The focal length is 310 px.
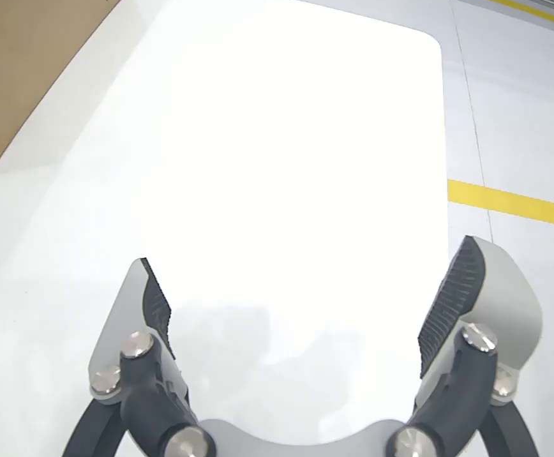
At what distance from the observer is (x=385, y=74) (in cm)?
36.1

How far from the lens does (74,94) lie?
326 mm

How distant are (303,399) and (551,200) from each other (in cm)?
130.9

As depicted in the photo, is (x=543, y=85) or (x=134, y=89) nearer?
(x=134, y=89)

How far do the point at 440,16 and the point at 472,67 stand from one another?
1.378ft

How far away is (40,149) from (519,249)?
1.17 metres

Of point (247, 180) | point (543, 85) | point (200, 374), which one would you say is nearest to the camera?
point (200, 374)

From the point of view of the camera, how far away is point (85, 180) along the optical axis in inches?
11.06

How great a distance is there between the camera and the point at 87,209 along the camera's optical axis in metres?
0.27

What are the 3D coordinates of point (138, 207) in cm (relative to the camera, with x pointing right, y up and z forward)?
(-11.7, 1.4, 27.3)

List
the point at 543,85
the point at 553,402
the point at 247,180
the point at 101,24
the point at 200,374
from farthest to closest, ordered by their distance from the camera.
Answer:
the point at 543,85 → the point at 553,402 → the point at 101,24 → the point at 247,180 → the point at 200,374

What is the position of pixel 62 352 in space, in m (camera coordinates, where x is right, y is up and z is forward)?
(-0.145, -0.085, 0.220)

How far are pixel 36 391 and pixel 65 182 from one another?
0.532ft

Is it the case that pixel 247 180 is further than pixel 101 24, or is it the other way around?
pixel 101 24

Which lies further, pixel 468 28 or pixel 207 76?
pixel 468 28

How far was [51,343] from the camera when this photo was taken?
0.22m

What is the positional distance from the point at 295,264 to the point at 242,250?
0.147ft

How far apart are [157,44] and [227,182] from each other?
0.685 feet

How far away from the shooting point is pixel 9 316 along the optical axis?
230mm

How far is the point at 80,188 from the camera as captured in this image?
0.28 metres

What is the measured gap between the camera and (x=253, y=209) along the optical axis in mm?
275

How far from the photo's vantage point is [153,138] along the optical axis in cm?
30.3

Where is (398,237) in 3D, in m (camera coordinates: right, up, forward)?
(0.106, -0.012, 0.267)
